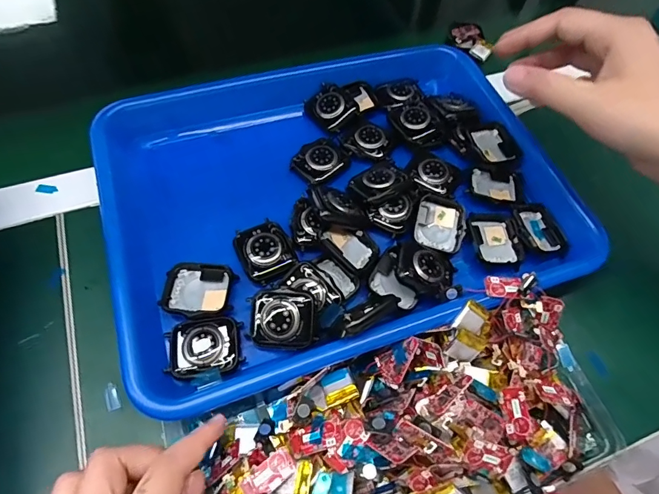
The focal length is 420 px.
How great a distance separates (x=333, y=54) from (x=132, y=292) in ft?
6.847

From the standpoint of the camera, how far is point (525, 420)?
24.6 centimetres

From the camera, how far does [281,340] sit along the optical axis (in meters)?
0.255

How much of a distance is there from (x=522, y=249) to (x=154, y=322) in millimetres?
257

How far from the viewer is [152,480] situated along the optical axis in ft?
0.607

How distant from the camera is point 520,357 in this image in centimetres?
25.8

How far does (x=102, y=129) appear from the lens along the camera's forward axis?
30.9 centimetres

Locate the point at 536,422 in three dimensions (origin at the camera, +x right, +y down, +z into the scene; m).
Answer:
(0.129, 0.110, 0.262)

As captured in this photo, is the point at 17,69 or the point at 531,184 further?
the point at 17,69

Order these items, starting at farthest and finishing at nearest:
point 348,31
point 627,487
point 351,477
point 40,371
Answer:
1. point 348,31
2. point 627,487
3. point 40,371
4. point 351,477

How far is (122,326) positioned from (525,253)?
27.1 cm

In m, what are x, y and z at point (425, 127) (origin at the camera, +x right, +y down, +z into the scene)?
(0.079, -0.099, 0.347)

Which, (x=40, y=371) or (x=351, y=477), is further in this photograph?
(x=40, y=371)

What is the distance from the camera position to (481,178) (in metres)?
0.343

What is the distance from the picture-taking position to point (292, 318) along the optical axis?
0.255 metres

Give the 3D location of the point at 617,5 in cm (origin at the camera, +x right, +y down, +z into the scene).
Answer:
(73.8, -61.8, 107.5)

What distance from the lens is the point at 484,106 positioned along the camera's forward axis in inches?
14.61

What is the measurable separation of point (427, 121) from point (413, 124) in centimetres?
1.3

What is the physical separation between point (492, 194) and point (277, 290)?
194mm

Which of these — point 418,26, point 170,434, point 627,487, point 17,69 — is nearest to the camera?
point 170,434

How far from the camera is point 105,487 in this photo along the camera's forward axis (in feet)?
0.626

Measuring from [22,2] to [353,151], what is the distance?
163.5 cm

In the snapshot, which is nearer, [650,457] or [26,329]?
[26,329]
